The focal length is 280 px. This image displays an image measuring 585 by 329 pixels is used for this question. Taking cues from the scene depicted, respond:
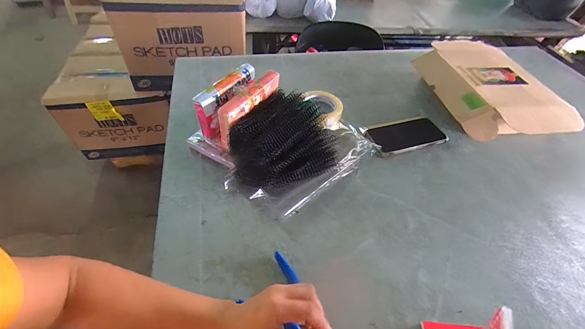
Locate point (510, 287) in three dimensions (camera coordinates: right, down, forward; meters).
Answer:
(0.325, 0.183, 0.416)

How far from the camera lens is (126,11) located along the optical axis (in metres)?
1.128

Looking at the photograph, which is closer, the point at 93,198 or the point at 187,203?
the point at 187,203

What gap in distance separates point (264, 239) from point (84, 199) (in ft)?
5.379

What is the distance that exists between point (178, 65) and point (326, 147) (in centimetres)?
49.8

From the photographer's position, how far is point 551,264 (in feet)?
1.474

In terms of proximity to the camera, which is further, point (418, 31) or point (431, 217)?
point (418, 31)

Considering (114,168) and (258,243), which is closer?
(258,243)

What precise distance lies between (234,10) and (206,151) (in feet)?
3.034

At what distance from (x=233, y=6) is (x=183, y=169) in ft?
3.164

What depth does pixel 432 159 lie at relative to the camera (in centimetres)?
58.7

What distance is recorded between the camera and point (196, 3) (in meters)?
1.200

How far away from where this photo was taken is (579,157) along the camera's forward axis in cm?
65.5

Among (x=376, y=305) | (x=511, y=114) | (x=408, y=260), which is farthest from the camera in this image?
(x=511, y=114)

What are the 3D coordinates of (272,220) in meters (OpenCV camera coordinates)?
(-0.033, 0.092, 0.458)

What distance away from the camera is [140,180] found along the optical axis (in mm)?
1629

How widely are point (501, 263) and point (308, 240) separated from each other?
0.308 meters

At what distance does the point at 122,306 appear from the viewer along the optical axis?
1.009 feet

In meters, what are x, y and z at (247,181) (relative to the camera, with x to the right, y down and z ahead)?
(-0.078, 0.029, 0.490)

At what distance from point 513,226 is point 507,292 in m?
0.136

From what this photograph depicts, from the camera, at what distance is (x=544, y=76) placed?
0.892 meters

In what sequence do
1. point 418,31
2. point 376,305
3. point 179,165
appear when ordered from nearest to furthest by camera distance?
point 376,305, point 179,165, point 418,31

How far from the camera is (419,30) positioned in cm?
149.8
